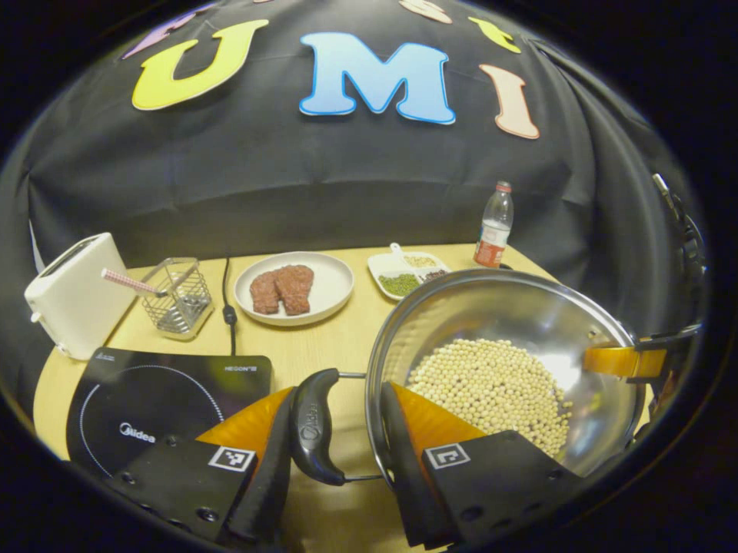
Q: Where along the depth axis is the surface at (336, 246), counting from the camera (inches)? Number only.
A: 23.5
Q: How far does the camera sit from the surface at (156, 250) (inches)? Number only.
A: 18.0
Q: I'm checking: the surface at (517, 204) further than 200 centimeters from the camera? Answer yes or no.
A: No.
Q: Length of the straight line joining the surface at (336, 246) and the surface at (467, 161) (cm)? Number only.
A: 43.2
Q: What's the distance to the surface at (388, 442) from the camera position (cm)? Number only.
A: 8.3
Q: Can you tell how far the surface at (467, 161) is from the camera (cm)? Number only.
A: 53.9
